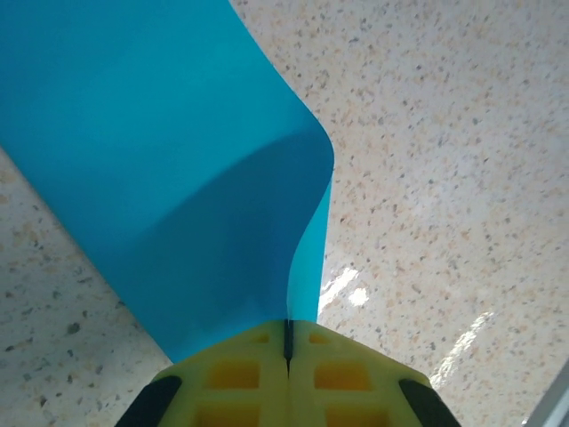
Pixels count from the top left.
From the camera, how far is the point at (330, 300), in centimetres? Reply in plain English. Maybe 14.7 centimeters.
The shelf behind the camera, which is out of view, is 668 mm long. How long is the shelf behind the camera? 668 mm
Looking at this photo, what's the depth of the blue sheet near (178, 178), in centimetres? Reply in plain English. The blue sheet near (178, 178) sits about 12.3 centimeters away.
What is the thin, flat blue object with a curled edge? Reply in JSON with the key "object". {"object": "blue sheet"}
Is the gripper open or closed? closed
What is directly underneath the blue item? a speckled surface
